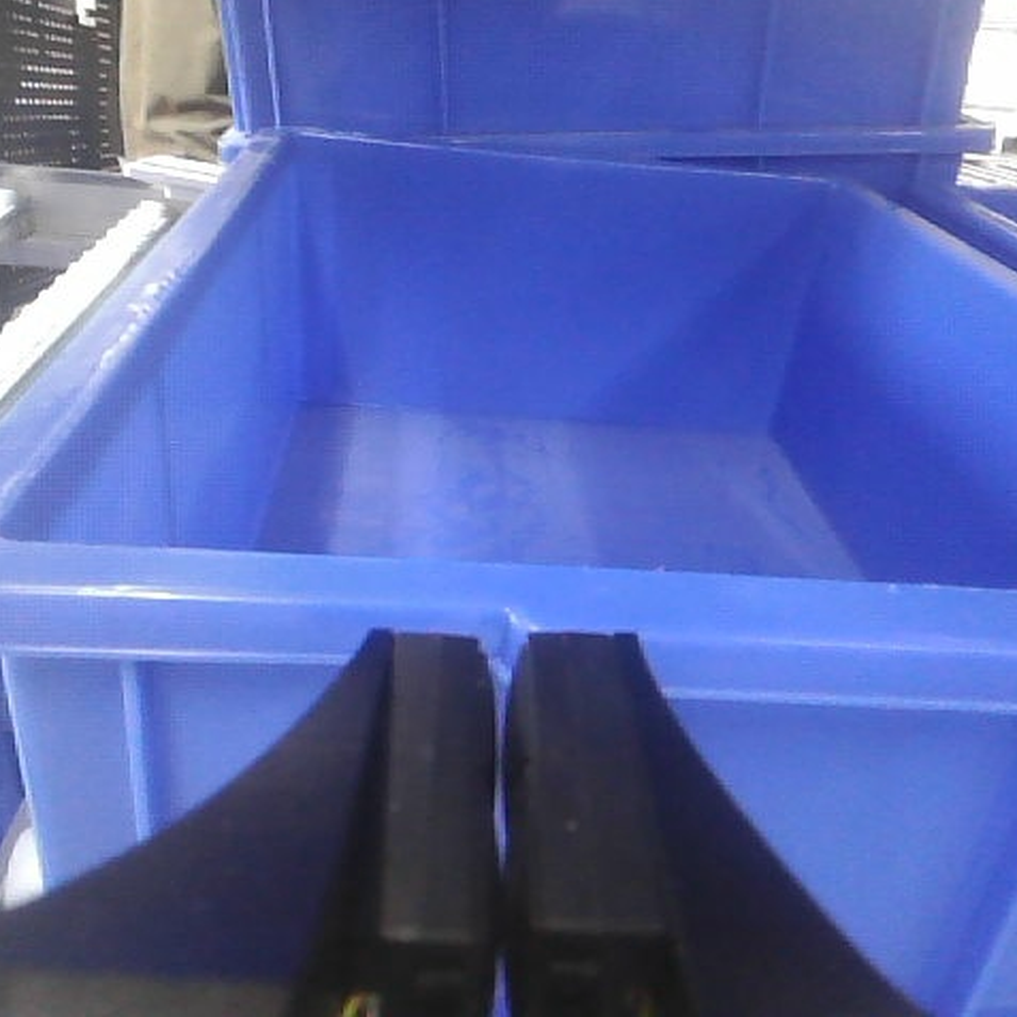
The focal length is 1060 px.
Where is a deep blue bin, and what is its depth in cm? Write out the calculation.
Position in the image: (832, 84)
Endpoints: (233, 91), (960, 91)
Apparent span = 960 - 233 = 727 px
Real span ≈ 42.7 cm
Depth = focal length × real span / apparent span = 1060 × 42.7 / 727 = 62.3 cm
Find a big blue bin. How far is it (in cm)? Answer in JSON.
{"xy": [747, 421], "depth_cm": 66.1}
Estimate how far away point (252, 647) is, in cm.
19.6
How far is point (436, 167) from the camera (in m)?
0.599
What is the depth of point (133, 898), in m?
0.066
